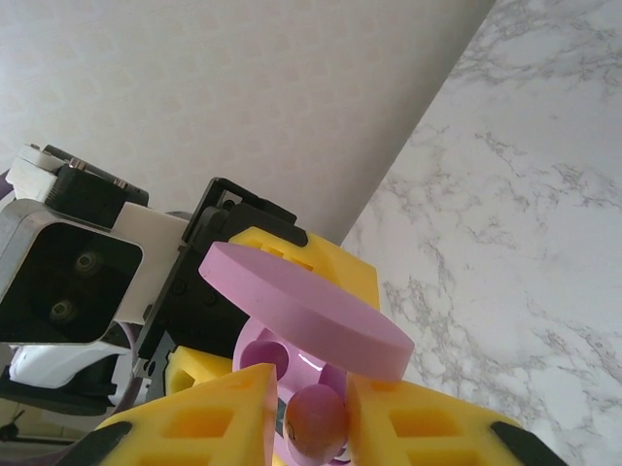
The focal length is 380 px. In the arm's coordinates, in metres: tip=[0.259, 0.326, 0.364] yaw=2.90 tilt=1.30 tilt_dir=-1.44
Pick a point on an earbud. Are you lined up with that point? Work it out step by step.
Earbud: at (316, 419)
Going straight down, the gripper lands at: (312, 381)
Error right in the image ≈ 0.004 m
Error up in the image ≈ -0.010 m
Image right, in the arm's axes = (cos(yaw), sin(yaw)) = (cos(2.90), sin(2.90)) = (-0.971, 0.239)
Image up, in the arm's axes = (-sin(yaw), cos(yaw)) = (-0.239, -0.971)
Move = error right × image right + error up × image up = 0.004 × (-0.971, 0.239) + (-0.010) × (-0.239, -0.971) = (-0.001, 0.011) m
New position = tip + move = (0.259, 0.326) + (-0.001, 0.011) = (0.258, 0.337) m
Distance to move = √((-0.001)² + 0.011²) = 0.011 m
Lined up (within 0.02 m)? 0.011 < 0.02, so yes
